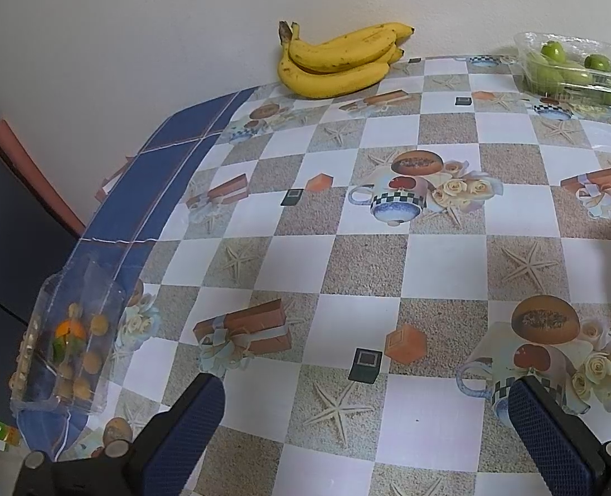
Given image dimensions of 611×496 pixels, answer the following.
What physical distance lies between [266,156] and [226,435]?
0.330m

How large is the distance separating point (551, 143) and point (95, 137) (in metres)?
1.095

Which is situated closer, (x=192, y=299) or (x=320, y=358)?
(x=320, y=358)

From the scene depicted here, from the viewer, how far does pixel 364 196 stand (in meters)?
0.331

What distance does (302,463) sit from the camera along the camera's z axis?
20.2 centimetres

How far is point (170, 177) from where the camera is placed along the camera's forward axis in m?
0.519

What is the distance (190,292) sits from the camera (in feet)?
1.125

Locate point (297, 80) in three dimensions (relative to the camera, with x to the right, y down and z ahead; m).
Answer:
(-0.021, -0.257, 0.484)

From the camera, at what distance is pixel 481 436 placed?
0.170 metres

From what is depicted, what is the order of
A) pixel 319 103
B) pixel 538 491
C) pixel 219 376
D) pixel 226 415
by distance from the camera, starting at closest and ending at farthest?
pixel 538 491 < pixel 226 415 < pixel 219 376 < pixel 319 103

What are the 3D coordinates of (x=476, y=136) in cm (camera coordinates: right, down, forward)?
(18.1, -12.7, 32.7)

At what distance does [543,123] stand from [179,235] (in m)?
0.457

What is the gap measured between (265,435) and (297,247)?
0.170m

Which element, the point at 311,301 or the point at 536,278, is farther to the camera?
the point at 311,301

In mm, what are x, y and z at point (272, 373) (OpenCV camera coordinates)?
(-28, 96, 254)

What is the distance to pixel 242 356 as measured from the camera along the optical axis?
272 millimetres

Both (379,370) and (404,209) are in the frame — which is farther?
(404,209)

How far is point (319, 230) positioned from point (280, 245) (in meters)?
0.041

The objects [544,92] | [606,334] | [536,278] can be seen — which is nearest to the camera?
[606,334]

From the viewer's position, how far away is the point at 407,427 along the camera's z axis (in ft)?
0.631

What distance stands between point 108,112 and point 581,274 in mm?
1029

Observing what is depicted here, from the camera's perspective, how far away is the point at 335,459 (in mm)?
197

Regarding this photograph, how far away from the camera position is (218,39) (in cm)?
56.4
